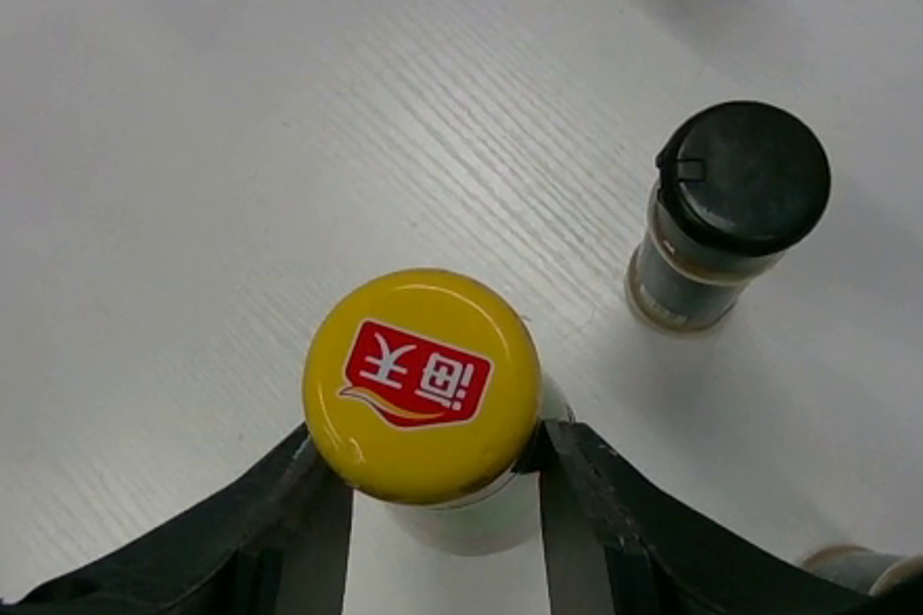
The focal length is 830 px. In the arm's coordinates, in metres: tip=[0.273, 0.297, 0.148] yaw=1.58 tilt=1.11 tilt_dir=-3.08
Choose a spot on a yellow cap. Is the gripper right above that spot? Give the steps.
Yellow cap: pixel (421, 373)
Spot straight below the gripper: (444, 438)
Offset right in the image ≈ 0.002 m
Offset up in the image ≈ 0.005 m
Image right, in the arm's axes = (cos(yaw), sin(yaw)) = (cos(1.58), sin(1.58)) = (-0.009, 1.000)
Image up, in the arm's axes = (-sin(yaw), cos(yaw)) = (-1.000, -0.009)
Move = offset right × image right + offset up × image up = 0.002 × (-0.009, 1.000) + 0.005 × (-1.000, -0.009) = (-0.005, 0.002) m
Target = tip + move = (0.273, 0.297) + (-0.005, 0.002) = (0.268, 0.299) m
Length of the move = √((-0.005)² + 0.002²) = 0.005 m
Lined up (within 0.02 m)? 0.005 < 0.02, so yes
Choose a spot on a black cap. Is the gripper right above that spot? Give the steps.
Black cap: pixel (741, 168)
Spot straight below the gripper: (444, 438)
Offset right in the image ≈ 0.068 m
Offset up in the image ≈ 0.069 m
Image right, in the arm's axes = (cos(yaw), sin(yaw)) = (cos(1.58), sin(1.58)) = (-0.009, 1.000)
Image up, in the arm's axes = (-sin(yaw), cos(yaw)) = (-1.000, -0.009)
Move = offset right × image right + offset up × image up = 0.068 × (-0.009, 1.000) + 0.069 × (-1.000, -0.009) = (-0.070, 0.067) m
Target = tip + move = (0.273, 0.297) + (-0.070, 0.067) = (0.203, 0.364) m
Length of the move = √((-0.070)² + 0.067²) = 0.097 m
Lined up (within 0.02 m)? 0.097 ≥ 0.02, so no
